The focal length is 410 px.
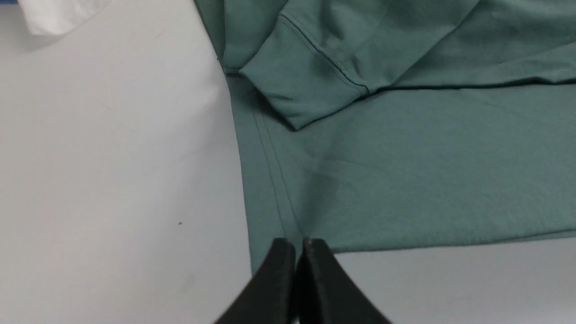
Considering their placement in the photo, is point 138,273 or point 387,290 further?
point 138,273

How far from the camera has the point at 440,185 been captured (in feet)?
0.94

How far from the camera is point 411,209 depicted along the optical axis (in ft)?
0.95

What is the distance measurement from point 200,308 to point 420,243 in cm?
18.2

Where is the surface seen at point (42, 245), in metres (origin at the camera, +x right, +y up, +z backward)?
(-0.230, -0.072, -0.379)

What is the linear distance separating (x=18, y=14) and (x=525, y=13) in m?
0.45

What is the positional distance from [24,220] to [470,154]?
39.5cm

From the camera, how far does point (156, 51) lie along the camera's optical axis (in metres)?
0.36

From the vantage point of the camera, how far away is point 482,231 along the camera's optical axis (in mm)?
276

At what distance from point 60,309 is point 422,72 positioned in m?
0.37

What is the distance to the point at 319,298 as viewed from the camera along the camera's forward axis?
0.273ft

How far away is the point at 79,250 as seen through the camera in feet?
1.21

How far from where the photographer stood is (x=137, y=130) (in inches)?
14.11

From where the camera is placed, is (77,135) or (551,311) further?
(77,135)

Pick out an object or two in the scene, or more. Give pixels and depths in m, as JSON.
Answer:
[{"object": "stitched hem", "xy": [270, 188], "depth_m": 0.323}, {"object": "ribbed cuff", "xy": [306, 89], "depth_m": 0.317}]

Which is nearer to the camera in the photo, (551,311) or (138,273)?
(551,311)

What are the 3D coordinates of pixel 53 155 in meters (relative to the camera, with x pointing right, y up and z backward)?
(-0.221, 0.011, -0.382)

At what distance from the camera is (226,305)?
1.073 feet
